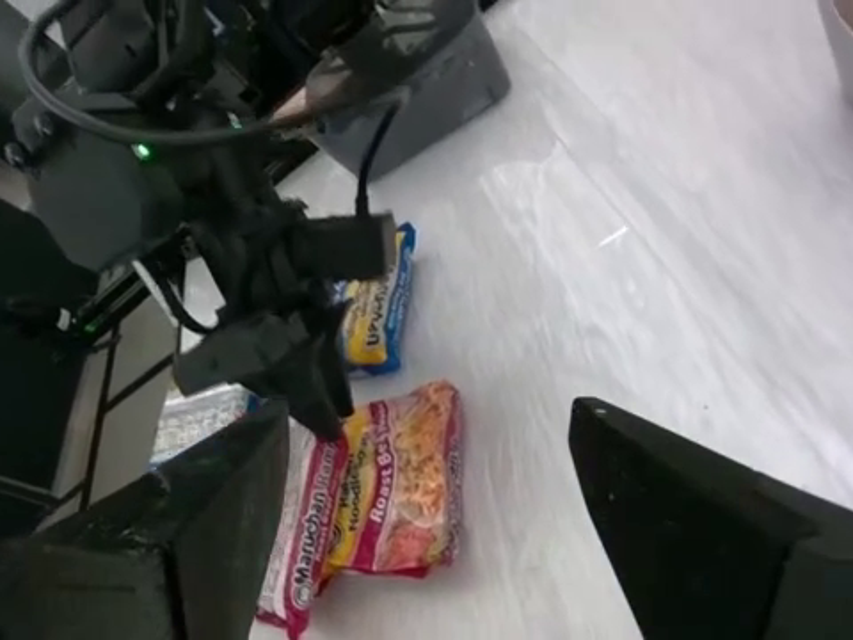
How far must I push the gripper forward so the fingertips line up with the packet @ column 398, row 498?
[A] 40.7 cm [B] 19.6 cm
[B]
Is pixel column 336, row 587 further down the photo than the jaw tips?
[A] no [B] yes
[B]
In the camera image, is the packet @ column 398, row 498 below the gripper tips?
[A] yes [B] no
[A]
